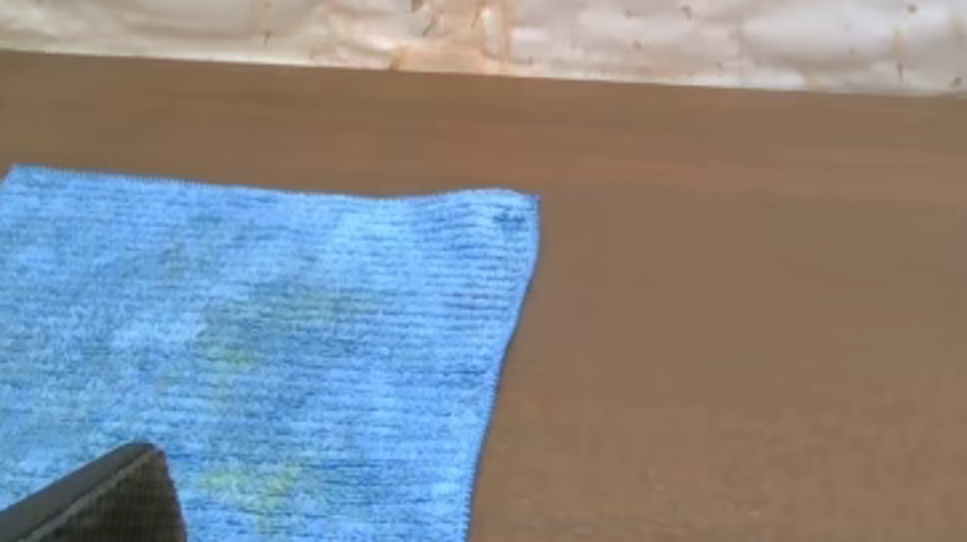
Operator: Along the line the hand is pointing, how far ahead of the fingertips does the blue cloth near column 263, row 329 lie?
Robot: About 221 millimeters.
Operator: Which way is the blue cloth from the fingertips, left or right, and how far?
Robot: 148 millimeters left.
